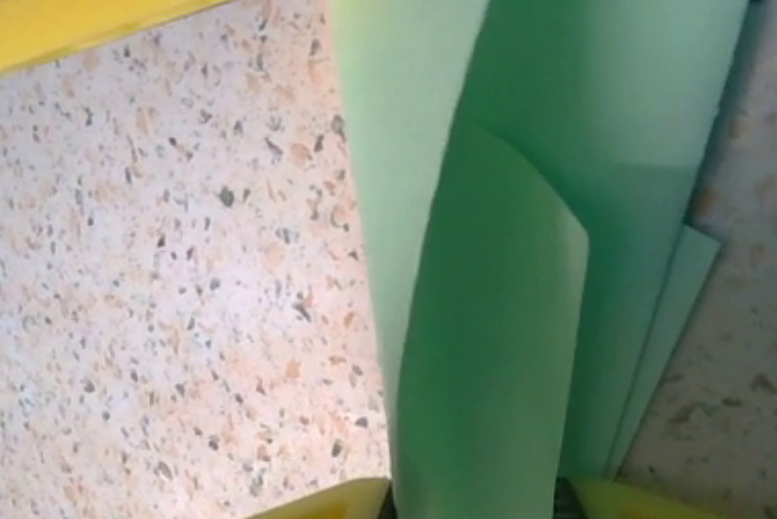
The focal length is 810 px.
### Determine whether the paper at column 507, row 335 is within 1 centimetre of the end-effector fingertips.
No.

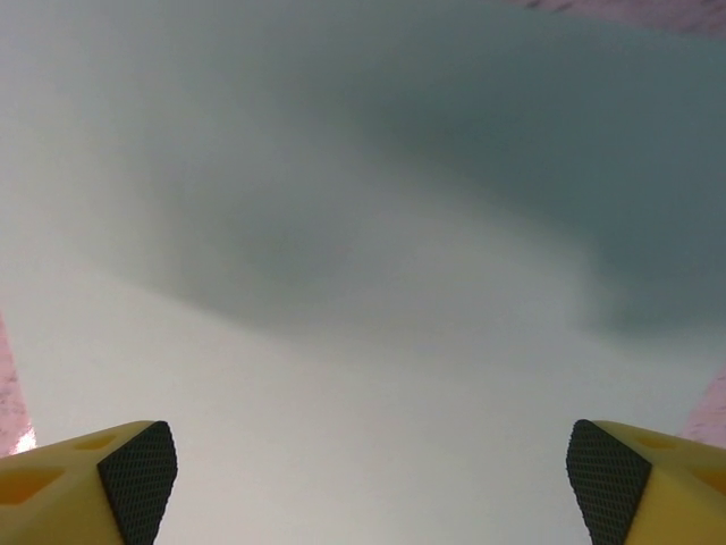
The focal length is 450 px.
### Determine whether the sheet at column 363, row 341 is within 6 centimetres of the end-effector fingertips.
Yes.

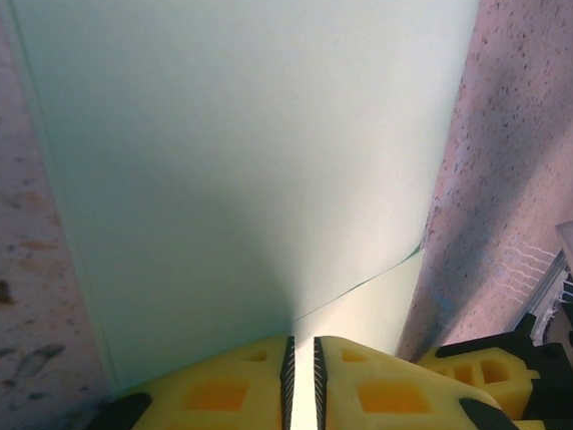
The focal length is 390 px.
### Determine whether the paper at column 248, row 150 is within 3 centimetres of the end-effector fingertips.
No.

